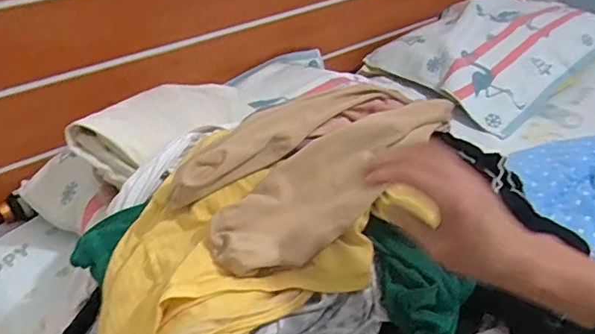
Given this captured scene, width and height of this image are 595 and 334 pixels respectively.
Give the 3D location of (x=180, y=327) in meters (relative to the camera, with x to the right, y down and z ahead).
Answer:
(-0.104, 0.144, 0.461)

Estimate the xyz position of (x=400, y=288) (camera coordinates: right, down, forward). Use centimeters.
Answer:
(10.8, 12.7, 53.9)

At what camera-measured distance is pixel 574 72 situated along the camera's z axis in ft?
4.281

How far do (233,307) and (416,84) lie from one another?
1.016 metres

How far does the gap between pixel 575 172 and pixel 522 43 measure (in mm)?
530

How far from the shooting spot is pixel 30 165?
0.957 meters

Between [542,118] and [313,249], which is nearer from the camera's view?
[313,249]

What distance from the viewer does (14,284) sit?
78.5cm

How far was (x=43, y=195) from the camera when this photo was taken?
2.872 ft

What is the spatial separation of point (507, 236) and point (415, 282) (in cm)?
14.5

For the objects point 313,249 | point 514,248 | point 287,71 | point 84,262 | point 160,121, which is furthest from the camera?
point 287,71

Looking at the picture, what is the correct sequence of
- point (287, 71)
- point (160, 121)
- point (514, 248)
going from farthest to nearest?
point (287, 71), point (160, 121), point (514, 248)

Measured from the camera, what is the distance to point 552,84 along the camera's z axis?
4.297ft

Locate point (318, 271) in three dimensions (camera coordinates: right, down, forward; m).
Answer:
(0.021, 0.108, 0.529)

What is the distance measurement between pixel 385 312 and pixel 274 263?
0.137m

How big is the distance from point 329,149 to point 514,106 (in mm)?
876

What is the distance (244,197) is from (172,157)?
0.176m

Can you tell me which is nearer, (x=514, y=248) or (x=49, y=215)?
(x=514, y=248)

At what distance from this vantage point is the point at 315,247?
0.532m

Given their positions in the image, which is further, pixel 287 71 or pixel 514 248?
pixel 287 71

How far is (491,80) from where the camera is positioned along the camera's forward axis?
4.371 ft

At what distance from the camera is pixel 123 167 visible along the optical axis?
2.341 ft

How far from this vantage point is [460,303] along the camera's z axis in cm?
51.7
